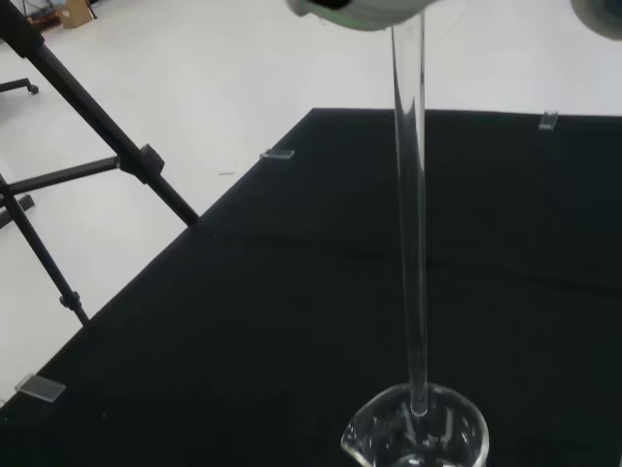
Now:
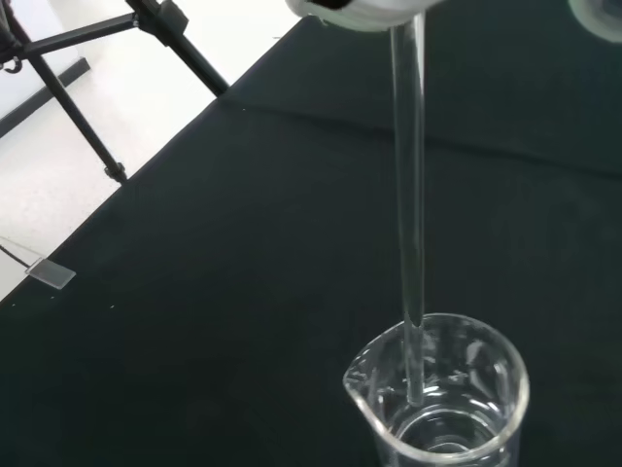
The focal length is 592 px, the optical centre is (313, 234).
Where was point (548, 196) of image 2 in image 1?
[483, 298]
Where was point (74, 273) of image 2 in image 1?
[64, 387]
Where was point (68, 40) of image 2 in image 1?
[50, 180]
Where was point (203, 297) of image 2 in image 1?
[192, 400]
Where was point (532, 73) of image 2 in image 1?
[457, 202]
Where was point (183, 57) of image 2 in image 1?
[159, 194]
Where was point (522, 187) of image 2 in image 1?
[461, 292]
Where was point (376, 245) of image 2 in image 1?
[345, 345]
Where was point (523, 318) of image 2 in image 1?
[475, 399]
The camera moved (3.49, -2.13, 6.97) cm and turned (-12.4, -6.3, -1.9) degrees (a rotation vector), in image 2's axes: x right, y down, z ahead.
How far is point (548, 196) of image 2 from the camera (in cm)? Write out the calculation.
Match in image 1: (483, 298)
Lens distortion: small
Corrected for the turn = (483, 298) rotated by (12.4, 6.3, 1.9) degrees = (556, 176)
Disparity in y = 176 − 196 = -20 px
Pixels from centre = 176 − 234 = -58 px
Depth = (focal length × move down − pixels from centre × move ahead) / disparity = (592 × (-2.13) − (-58) × 6.97) / (-20) = (-1260.96 − (-404.26)) / (-20) = -856.7 / (-20) = 42.8 cm
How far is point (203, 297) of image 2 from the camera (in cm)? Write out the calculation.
Match in image 1: (192, 400)
Lens distortion: small
Corrected for the turn = (192, 400) rotated by (12.4, 6.3, 1.9) degrees = (259, 263)
Disparity in x = 259 − 203 = 56 px
Pixels from centre = 259 − 313 = -54 px
Depth = (focal length × move right − pixels from centre × move ahead) / disparity = (592 × 3.49 − (-54) × 6.97) / 56 = (2066.08 − (-376.38)) / 56 = 2442.46 / 56 = 43.6 cm
